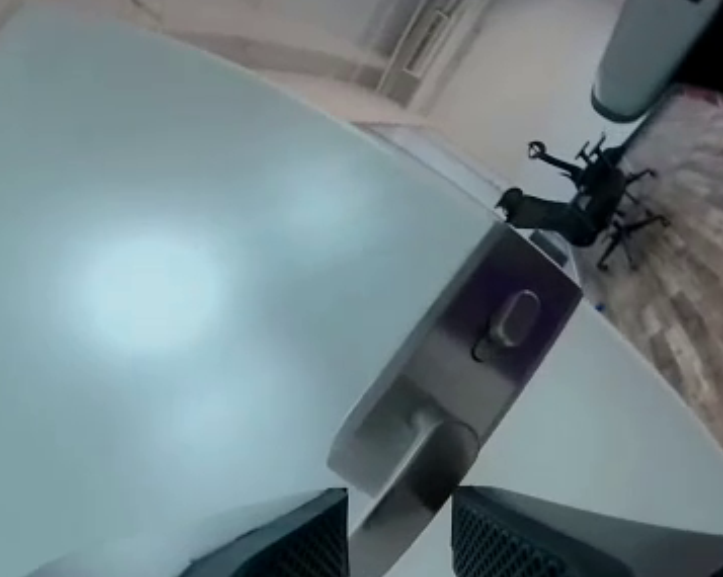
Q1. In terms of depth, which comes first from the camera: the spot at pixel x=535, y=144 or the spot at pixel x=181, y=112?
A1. the spot at pixel x=181, y=112

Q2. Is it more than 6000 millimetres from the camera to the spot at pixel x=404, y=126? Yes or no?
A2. no

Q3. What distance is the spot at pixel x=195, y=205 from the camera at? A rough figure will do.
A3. around 219 millimetres

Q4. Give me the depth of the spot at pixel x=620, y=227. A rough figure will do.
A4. around 1871 millimetres

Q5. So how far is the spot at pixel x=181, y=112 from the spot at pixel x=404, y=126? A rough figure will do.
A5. around 3830 millimetres

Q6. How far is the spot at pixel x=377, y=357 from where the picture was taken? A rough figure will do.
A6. around 189 millimetres

